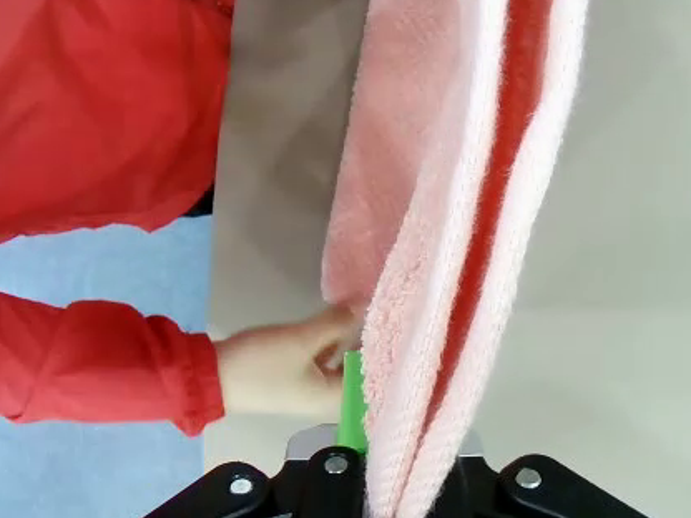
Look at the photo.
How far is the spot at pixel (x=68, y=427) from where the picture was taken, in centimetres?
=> 181.0 centimetres.
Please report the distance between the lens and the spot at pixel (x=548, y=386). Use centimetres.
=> 51.1 centimetres.
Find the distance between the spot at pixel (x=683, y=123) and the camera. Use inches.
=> 17.6 inches.
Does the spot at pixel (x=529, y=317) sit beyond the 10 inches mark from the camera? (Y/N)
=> Y.
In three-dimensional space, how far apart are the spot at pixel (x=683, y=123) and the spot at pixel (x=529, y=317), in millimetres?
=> 218 millimetres.
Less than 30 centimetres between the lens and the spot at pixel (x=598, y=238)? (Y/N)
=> N.
